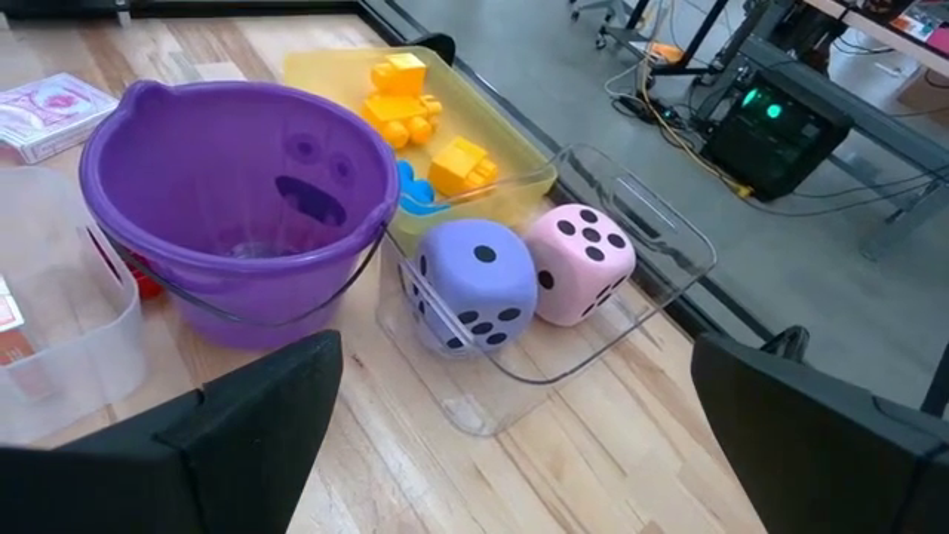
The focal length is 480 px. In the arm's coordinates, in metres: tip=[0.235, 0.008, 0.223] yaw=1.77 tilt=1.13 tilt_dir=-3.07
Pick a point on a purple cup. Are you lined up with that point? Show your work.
Purple cup: at (239, 209)
Spot straight below the gripper: below the picture
Gap right in the picture ~ -0.148 m
Gap up in the picture ~ 0.226 m
Picture right, in the arm's axes = (cos(yaw), sin(yaw)) = (cos(1.77), sin(1.77)) = (-0.198, 0.980)
Picture up, in the arm's axes = (-sin(yaw), cos(yaw)) = (-0.980, -0.198)
Move = gap right * picture right + gap up * picture up = -0.148 * (-0.198, 0.980) + 0.226 * (-0.980, -0.198) = (-0.192, -0.190) m
Target = tip + move = (0.235, 0.008) + (-0.192, -0.190) = (0.043, -0.182) m
Length of the move = sqrt((-0.192)**2 + (-0.190)**2) = 0.270 m
Lined up (within 0.02 m)? 0.270 >= 0.02, so no
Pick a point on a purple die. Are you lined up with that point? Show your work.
Purple die: at (472, 287)
Spot straight below the gripper: below the picture
Gap right in the picture ~ 0.029 m
Gap up in the picture ~ 0.158 m
Picture right, in the arm's axes = (cos(yaw), sin(yaw)) = (cos(1.77), sin(1.77)) = (-0.198, 0.980)
Picture up, in the arm's axes = (-sin(yaw), cos(yaw)) = (-0.980, -0.198)
Move = gap right * picture right + gap up * picture up = 0.029 * (-0.198, 0.980) + 0.158 * (-0.980, -0.198) = (-0.161, -0.003) m
Target = tip + move = (0.235, 0.008) + (-0.161, -0.003) = (0.074, 0.005) m
Length of the move = sqrt((-0.161)**2 + (-0.003)**2) = 0.161 m
Lined up (within 0.02 m)? 0.161 >= 0.02, so no
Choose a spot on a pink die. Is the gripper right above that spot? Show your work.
Pink die: at (582, 263)
Spot straight below the gripper: below the picture
Gap right in the picture ~ 0.120 m
Gap up in the picture ~ 0.207 m
Picture right, in the arm's axes = (cos(yaw), sin(yaw)) = (cos(1.77), sin(1.77)) = (-0.198, 0.980)
Picture up, in the arm's axes = (-sin(yaw), cos(yaw)) = (-0.980, -0.198)
Move = gap right * picture right + gap up * picture up = 0.120 * (-0.198, 0.980) + 0.207 * (-0.980, -0.198) = (-0.227, 0.077) m
Target = tip + move = (0.235, 0.008) + (-0.227, 0.077) = (0.008, 0.085) m
Length of the move = sqrt((-0.227)**2 + 0.077**2) = 0.240 m
Lined up (within 0.02 m)? 0.240 >= 0.02, so no
